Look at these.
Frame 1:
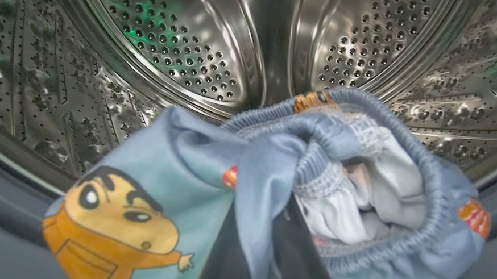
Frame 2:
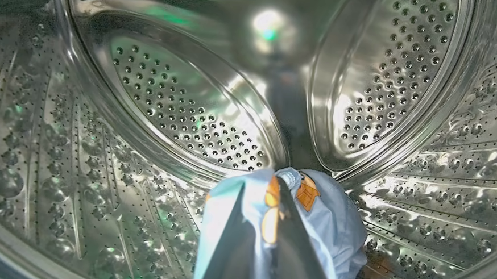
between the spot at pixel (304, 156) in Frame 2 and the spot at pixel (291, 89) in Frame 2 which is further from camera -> the spot at pixel (304, 156) in Frame 2
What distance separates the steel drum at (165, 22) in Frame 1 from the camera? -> 40.9 cm
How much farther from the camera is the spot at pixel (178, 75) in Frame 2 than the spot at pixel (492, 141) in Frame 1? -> 17.8 cm
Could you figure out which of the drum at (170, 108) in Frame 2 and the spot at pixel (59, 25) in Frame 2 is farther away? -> the drum at (170, 108) in Frame 2
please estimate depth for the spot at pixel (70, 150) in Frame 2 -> 35.3 cm
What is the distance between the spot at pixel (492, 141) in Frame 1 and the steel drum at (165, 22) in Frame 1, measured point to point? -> 42.5 cm
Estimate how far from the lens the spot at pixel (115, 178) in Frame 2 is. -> 39.2 cm
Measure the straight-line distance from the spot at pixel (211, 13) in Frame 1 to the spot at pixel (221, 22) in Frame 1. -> 1.7 cm
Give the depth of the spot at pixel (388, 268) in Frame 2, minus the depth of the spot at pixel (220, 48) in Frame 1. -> -10.2 cm
